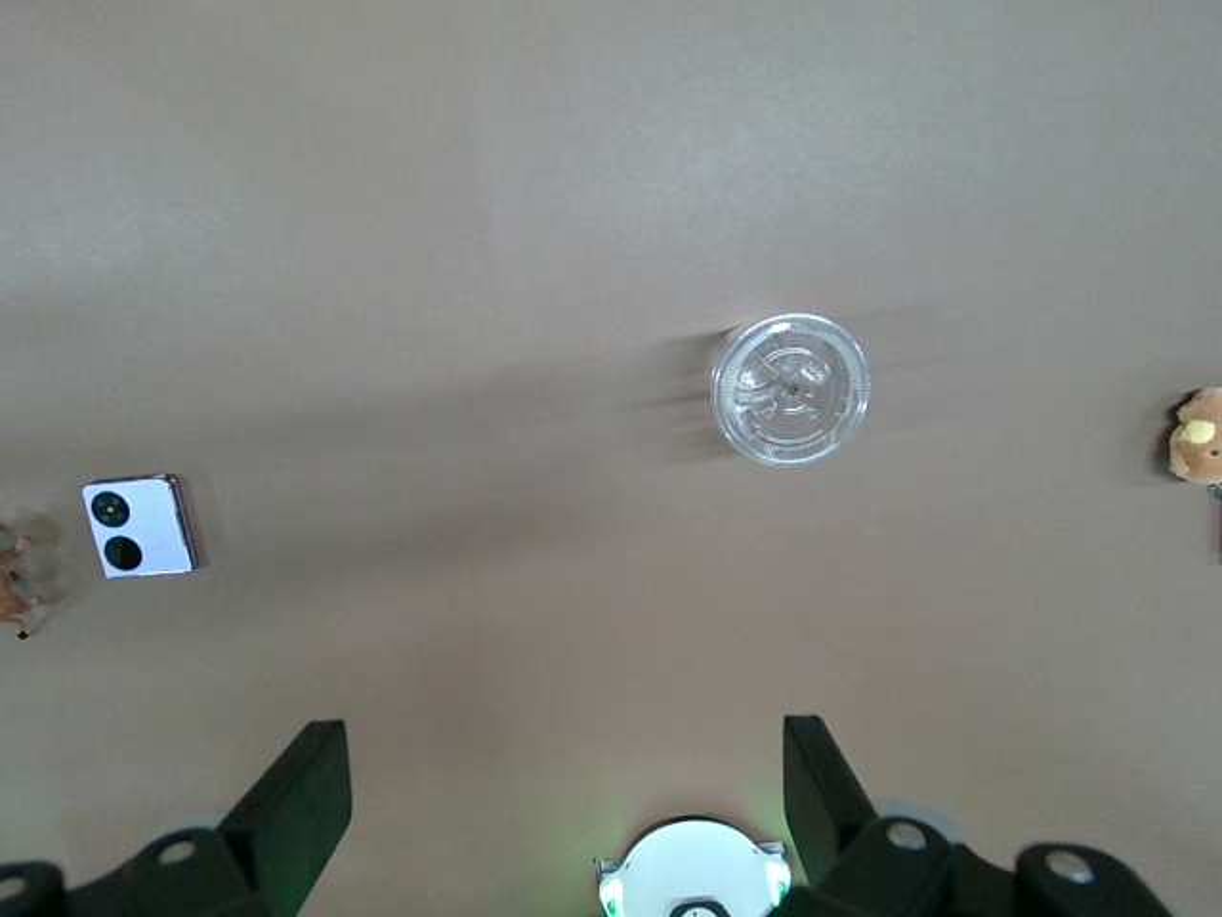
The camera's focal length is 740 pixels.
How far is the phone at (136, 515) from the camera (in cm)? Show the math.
Real size ≈ 8.7 cm
Endpoints: (127, 478), (152, 576)
Size in pixels = √((152 - 127)² + (576 - 478)²) = 101 px
Depth = focal length · real size / size in pixels = 740 · 8.7 / 101 = 63.7 cm
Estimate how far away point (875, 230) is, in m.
0.570
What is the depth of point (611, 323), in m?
0.589
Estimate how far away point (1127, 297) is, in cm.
58.4
